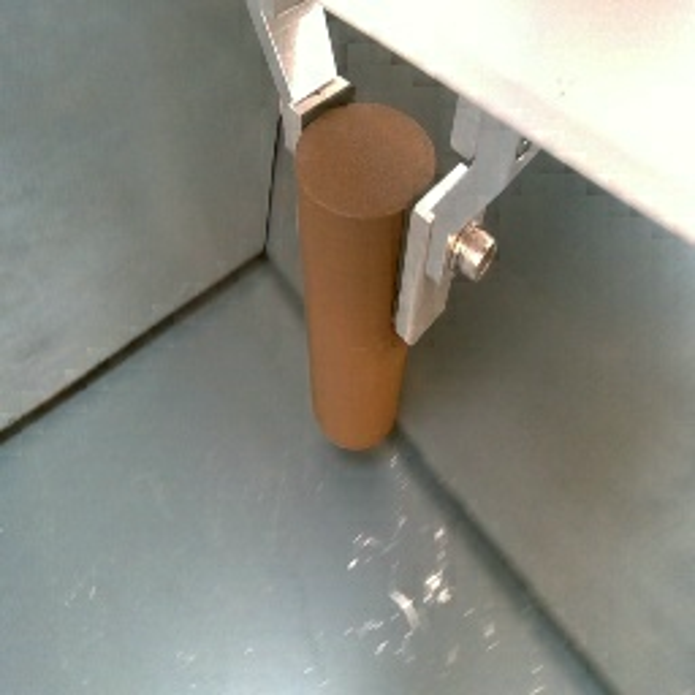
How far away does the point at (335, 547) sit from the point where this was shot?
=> 19.1 centimetres.
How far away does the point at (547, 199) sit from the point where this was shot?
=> 17.5 centimetres.
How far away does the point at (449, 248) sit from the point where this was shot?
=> 11.3 centimetres.
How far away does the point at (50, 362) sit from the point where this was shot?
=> 22.6 centimetres.
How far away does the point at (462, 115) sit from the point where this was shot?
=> 10.4 centimetres.
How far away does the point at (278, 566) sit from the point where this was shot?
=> 18.7 centimetres.
